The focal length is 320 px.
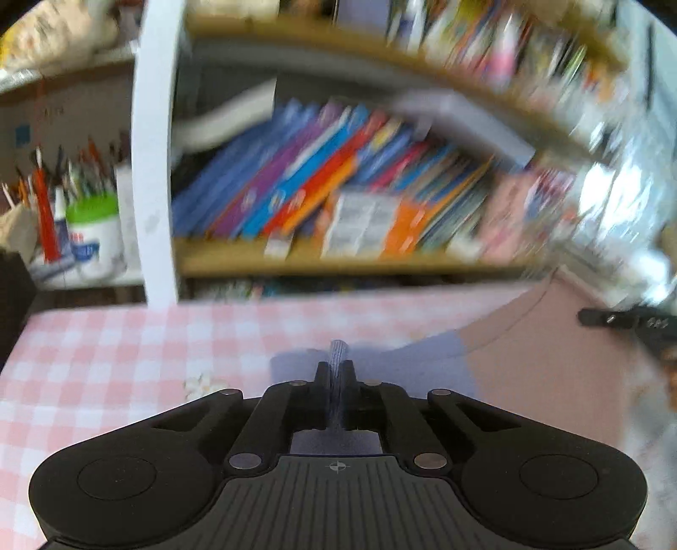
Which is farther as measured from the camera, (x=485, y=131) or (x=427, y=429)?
(x=485, y=131)

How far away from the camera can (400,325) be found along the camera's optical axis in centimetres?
38.1

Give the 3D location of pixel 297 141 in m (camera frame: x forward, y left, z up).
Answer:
(0.390, 0.056, 0.203)

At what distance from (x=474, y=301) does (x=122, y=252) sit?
0.530 meters

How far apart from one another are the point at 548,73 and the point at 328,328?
22.80 inches

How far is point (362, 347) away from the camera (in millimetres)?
332

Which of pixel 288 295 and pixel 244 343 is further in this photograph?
pixel 288 295

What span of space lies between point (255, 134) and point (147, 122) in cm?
16.0

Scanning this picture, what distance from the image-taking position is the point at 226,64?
0.356 meters

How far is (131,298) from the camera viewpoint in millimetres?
356

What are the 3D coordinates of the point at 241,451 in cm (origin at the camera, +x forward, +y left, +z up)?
(6.2, 2.2, -3.6)

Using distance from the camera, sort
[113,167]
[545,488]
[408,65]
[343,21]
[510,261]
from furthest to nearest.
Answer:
[510,261]
[113,167]
[408,65]
[343,21]
[545,488]

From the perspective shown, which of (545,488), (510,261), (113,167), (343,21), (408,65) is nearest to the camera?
(545,488)

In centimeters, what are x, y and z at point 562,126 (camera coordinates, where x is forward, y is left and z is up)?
(42.6, -42.5, 31.5)

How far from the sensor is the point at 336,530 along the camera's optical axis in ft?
0.136

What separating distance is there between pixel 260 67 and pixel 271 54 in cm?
5.3

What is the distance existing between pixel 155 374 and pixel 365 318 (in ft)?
0.806

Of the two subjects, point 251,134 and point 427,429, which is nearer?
point 427,429

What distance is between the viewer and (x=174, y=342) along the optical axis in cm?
28.6

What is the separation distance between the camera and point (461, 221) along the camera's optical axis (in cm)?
55.0

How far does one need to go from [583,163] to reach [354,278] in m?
0.729

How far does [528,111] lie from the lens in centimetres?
40.5

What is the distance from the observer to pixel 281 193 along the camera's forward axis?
16.38 inches
